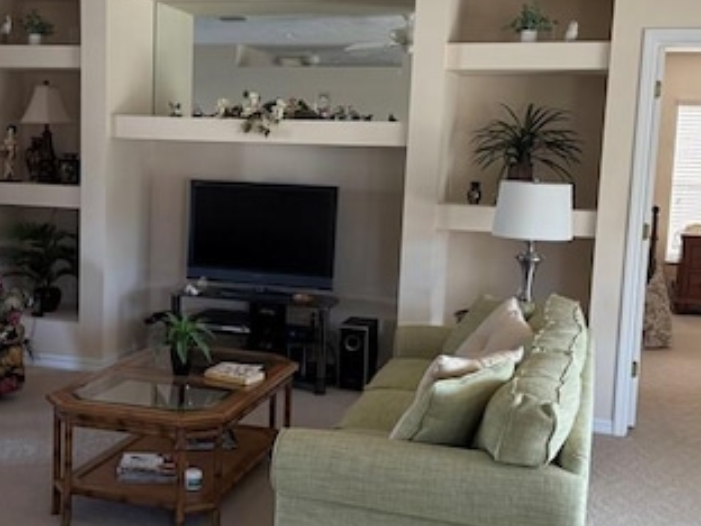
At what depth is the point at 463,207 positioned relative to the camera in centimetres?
562

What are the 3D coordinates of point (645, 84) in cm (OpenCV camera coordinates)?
(151, -92, 523)

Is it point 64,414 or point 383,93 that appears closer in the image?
point 64,414

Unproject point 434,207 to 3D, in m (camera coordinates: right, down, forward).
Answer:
(0.47, -0.31, 5.60)

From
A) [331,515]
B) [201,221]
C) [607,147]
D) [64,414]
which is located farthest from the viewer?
[201,221]

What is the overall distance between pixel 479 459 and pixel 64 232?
4506 millimetres

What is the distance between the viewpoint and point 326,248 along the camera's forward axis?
616cm

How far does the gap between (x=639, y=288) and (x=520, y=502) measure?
2938 millimetres

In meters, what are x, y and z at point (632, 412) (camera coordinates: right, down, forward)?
(1.50, 0.81, 5.46)

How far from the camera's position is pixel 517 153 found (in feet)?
18.7

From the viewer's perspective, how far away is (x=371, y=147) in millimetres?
6152

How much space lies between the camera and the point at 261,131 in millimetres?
5828

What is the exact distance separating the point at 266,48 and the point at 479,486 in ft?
13.6

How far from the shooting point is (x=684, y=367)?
23.4ft

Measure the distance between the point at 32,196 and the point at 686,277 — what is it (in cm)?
604

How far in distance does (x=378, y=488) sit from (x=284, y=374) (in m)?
1.58

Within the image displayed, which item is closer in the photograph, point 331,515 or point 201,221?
point 331,515

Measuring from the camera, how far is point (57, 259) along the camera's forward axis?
652cm

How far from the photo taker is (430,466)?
2.81 meters

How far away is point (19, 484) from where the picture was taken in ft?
13.6

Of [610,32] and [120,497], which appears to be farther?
[610,32]

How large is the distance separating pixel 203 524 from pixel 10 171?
3534 mm

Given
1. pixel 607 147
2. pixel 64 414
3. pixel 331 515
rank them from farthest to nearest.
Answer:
pixel 607 147, pixel 64 414, pixel 331 515
